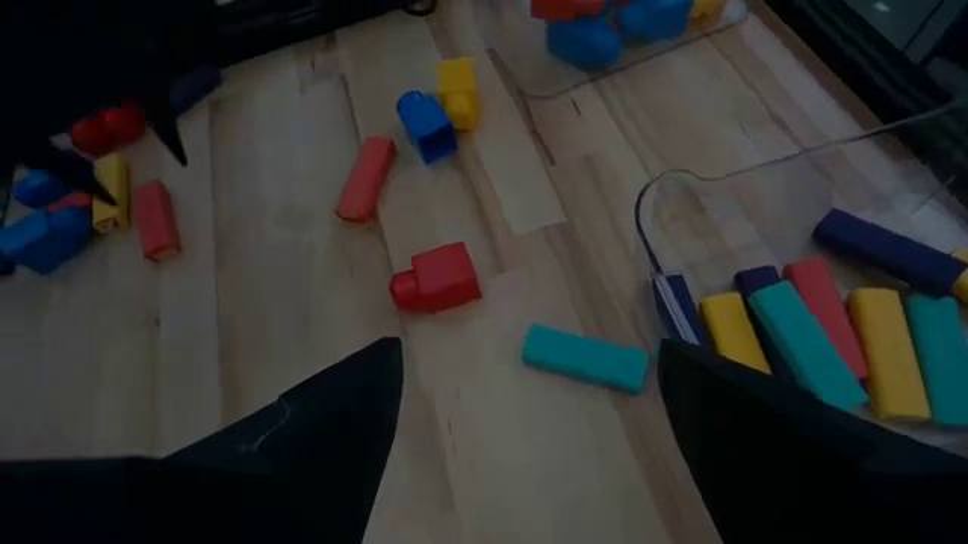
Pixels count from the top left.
If a pointer landed on the chunky red block @ 434,286 when it was meant for the cyan block @ 602,363, which direction would correct it, left or right?
Options: left | right
Answer: right
For someone standing across from the camera and looking straight back at it, is the cyan block @ 602,363 to the right or left of the chunky red block @ 434,286?
Options: right | left
Answer: left
If detections are sorted by top-left-origin y in ascending order, which comes first, the red long block @ 378,150 or the chunky red block @ 434,286?
Options: the chunky red block | the red long block
Answer: the red long block
